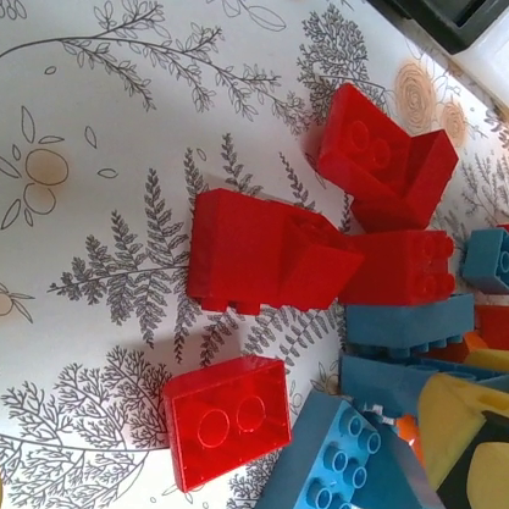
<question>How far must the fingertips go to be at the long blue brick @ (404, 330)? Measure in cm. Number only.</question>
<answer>13.7</answer>
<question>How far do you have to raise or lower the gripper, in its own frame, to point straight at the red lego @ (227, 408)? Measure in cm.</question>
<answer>3.3 down</answer>
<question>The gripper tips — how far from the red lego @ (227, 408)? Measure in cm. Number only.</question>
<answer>6.7</answer>
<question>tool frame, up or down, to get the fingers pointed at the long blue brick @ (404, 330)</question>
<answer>down</answer>
